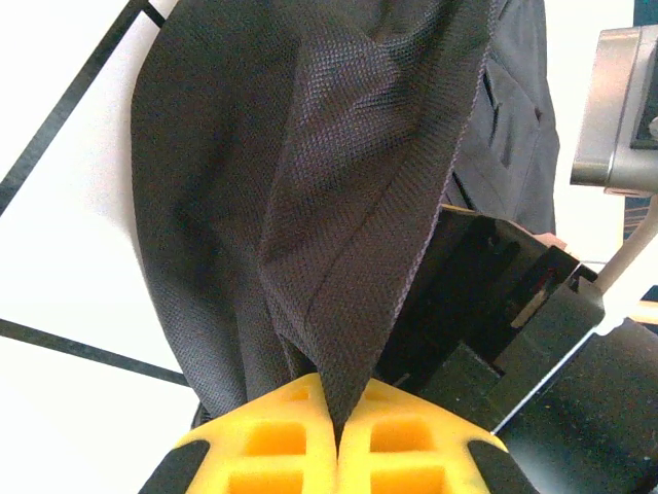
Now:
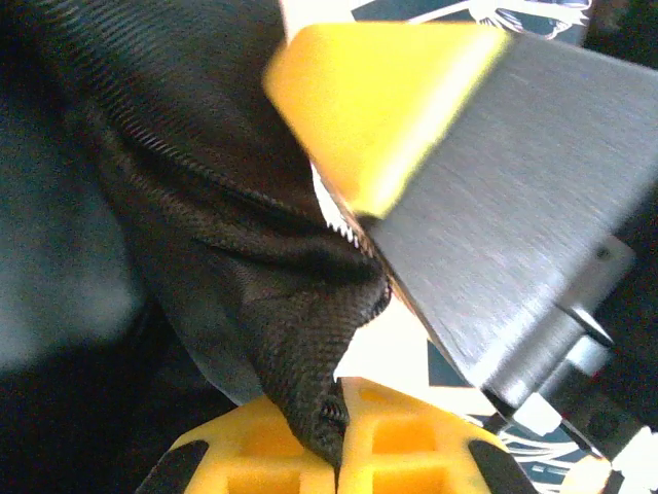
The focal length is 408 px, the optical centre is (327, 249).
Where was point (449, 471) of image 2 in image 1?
on the gripper
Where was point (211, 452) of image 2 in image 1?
on the gripper
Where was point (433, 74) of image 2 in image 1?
out of view
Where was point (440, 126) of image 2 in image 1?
out of view
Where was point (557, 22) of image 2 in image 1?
out of view
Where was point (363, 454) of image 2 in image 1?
on the gripper
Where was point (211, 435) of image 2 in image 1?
on the gripper
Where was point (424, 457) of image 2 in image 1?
on the gripper
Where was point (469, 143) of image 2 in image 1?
out of view
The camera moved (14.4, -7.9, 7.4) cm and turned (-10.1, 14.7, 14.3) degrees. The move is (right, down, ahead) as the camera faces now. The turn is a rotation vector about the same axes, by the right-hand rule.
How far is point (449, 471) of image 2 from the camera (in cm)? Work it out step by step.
In image 1: it moves with the camera, so can't triangulate
Depth by eye ≈ 5.8 cm
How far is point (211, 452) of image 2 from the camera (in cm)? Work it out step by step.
In image 1: it moves with the camera, so can't triangulate
Depth by eye ≈ 6.2 cm
